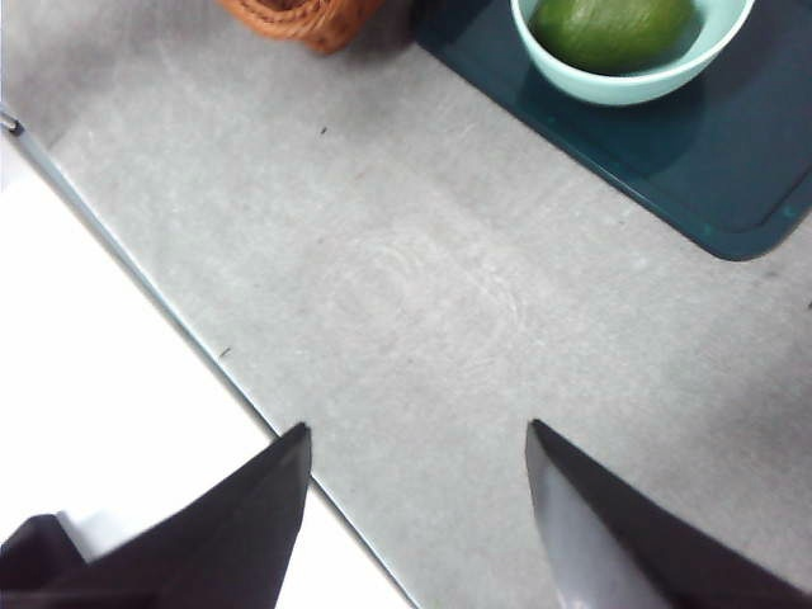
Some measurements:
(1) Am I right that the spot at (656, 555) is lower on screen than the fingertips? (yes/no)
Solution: Yes.
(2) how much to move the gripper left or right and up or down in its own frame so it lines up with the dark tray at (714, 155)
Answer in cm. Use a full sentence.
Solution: To line the gripper up with the dark tray at (714, 155) in its own frame, it should move 16.6cm right and 3.3cm up.
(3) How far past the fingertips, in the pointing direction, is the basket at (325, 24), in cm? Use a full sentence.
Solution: The basket at (325, 24) lies ahead of the gripper tips, along the gripper axis, by 26.4cm.
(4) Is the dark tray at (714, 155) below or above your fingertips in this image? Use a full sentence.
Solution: In the image, the dark tray at (714, 155) is above the fingertips.
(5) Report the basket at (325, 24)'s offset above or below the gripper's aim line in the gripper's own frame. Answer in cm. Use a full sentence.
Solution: The up/down move of the end effector in its own frame that lines it up with the basket at (325, 24) is 10.2cm up.
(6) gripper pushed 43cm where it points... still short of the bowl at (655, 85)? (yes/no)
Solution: no
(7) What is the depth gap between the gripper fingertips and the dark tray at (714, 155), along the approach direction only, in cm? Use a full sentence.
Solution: In the pointing direction, the distance still to close between the jaws and the dark tray at (714, 155) is 22.4cm.
